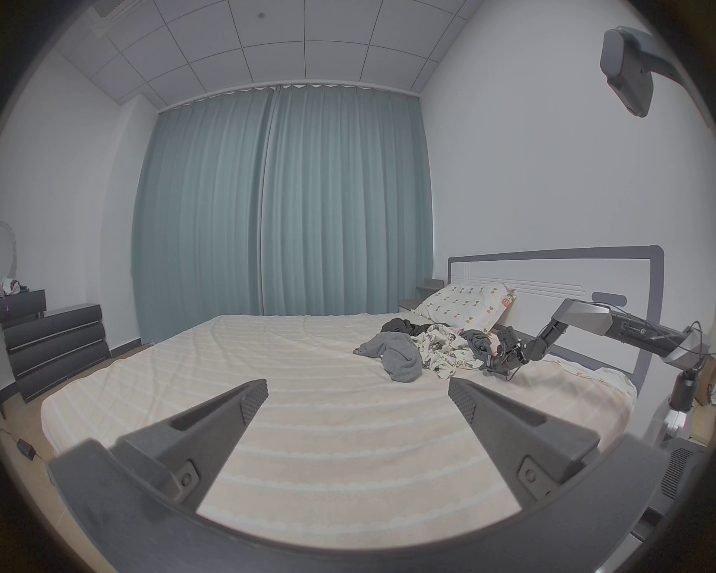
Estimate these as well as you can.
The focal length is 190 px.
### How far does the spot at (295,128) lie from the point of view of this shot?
155cm.

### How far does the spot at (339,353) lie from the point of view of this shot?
78cm.

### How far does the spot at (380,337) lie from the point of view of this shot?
79cm.

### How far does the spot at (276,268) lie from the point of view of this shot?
165cm.

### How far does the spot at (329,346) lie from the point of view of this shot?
85cm.

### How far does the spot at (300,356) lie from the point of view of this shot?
76cm.

